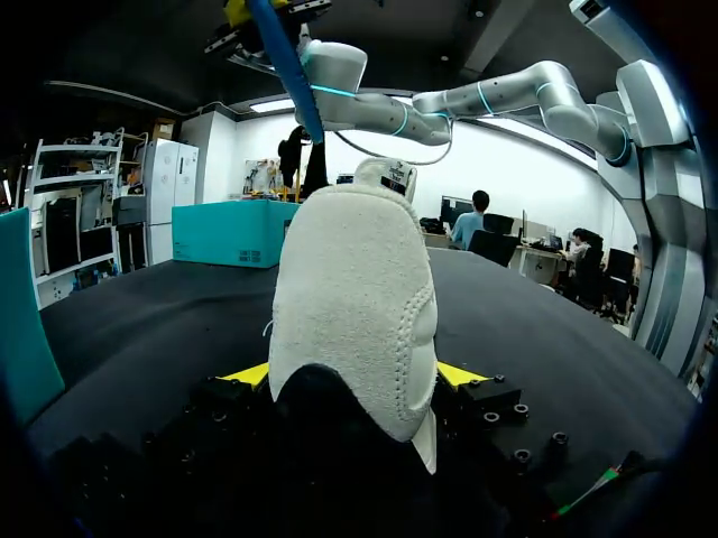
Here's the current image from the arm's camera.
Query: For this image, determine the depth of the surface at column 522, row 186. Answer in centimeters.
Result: Roughly 276.8 centimeters from the viewpoint.
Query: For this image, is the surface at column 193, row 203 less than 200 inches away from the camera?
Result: Yes
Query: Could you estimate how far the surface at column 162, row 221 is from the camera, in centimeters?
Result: Depth: 214.8 centimeters.
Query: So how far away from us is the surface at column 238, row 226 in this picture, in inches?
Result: Approximately 17.3 inches.
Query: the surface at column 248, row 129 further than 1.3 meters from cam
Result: Yes
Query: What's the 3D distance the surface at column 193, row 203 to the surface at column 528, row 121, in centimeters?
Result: It comes to 489.8 centimeters.
